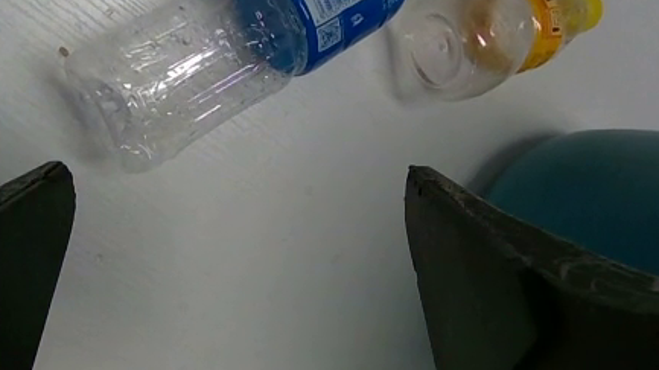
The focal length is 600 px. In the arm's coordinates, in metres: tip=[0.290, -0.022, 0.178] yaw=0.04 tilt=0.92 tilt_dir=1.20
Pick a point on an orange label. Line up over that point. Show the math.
Orange label: at (548, 40)
Spot straight below the gripper: (96, 125)
Gap right in the image ~ 0.247 m
Gap up in the image ~ 0.045 m
Image right, in the arm's axes = (cos(yaw), sin(yaw)) = (cos(0.04), sin(0.04)) = (0.999, 0.040)
Image up, in the arm's axes = (-sin(yaw), cos(yaw)) = (-0.040, 0.999)
Move = gap right * image right + gap up * image up = 0.247 * (0.999, 0.040) + 0.045 * (-0.040, 0.999) = (0.245, 0.055) m
New position = tip + move = (0.290, -0.022) + (0.245, 0.055) = (0.535, 0.033) m
Length of the move = sqrt(0.245**2 + 0.055**2) = 0.251 m
Already lined up (within 0.02 m)? 0.251 >= 0.02, so no
